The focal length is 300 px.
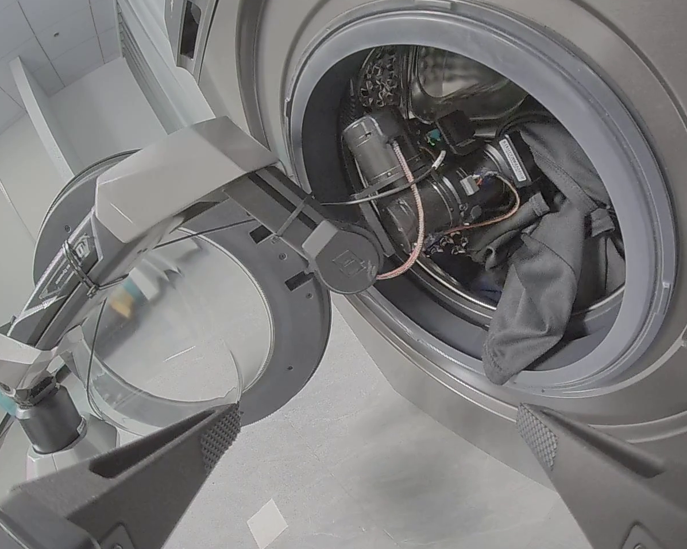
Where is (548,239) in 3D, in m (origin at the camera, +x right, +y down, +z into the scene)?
(0.184, -0.030, 0.231)

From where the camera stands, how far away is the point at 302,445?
0.69 m

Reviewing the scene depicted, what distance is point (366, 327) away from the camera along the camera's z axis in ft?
1.59

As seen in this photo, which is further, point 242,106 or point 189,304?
point 189,304

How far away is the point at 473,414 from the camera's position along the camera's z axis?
0.38m

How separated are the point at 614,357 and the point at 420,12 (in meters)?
0.21

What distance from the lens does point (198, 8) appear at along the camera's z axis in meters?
0.21

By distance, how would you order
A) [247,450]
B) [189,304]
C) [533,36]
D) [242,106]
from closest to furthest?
[533,36] < [242,106] < [189,304] < [247,450]

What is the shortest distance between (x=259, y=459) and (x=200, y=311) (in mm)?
544

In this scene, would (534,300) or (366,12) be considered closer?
(366,12)

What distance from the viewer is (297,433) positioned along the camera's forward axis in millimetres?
732

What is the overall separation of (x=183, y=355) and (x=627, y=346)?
505mm

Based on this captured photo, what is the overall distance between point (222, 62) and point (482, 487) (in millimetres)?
709

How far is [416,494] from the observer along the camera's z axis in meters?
0.47

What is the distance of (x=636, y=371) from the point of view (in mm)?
126

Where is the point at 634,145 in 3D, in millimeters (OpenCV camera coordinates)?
(103, -45, 71)

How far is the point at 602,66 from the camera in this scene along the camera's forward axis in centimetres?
6.5

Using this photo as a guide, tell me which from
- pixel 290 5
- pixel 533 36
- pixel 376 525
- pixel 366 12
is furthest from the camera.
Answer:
pixel 376 525

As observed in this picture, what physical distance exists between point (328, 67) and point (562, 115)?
0.454ft

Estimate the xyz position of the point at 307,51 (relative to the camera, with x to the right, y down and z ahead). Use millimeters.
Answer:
(-26, -145, 165)

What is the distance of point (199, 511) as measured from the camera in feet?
2.12

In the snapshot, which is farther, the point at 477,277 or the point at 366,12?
the point at 477,277

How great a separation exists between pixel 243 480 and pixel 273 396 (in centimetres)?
42.9
